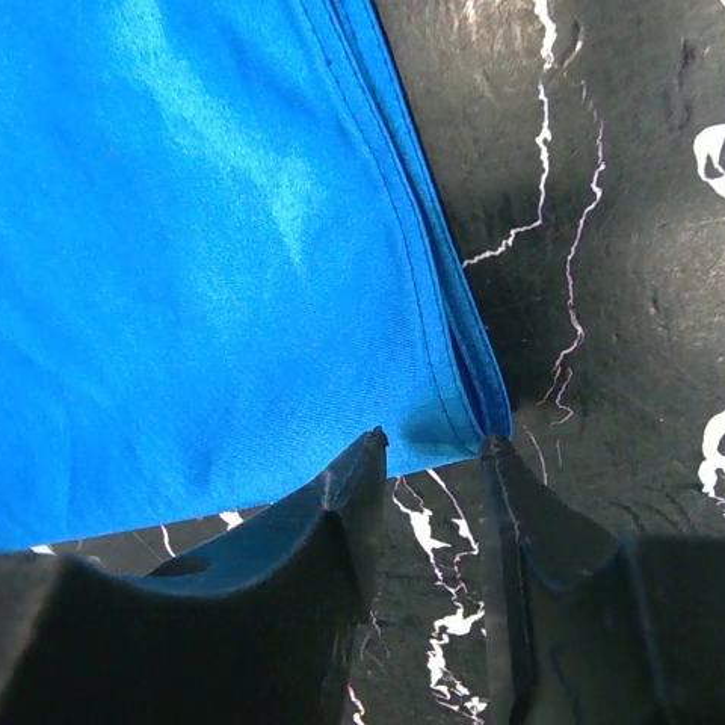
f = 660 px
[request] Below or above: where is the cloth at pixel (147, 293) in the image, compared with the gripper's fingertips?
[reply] Above.
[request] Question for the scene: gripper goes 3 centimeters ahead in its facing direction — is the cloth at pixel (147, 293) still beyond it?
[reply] Yes.
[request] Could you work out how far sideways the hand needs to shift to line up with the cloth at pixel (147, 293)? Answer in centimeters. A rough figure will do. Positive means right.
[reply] -8
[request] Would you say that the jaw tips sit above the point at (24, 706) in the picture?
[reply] Yes.
